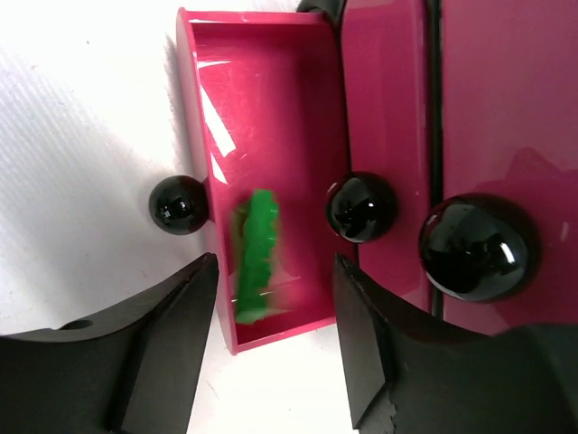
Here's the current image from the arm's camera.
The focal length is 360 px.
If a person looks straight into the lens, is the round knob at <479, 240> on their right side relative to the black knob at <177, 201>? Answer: No
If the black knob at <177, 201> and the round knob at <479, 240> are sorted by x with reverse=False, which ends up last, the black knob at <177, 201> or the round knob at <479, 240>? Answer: The round knob
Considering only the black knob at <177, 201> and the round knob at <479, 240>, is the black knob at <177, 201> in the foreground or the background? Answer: The background
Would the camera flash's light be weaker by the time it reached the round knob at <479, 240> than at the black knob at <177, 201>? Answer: No
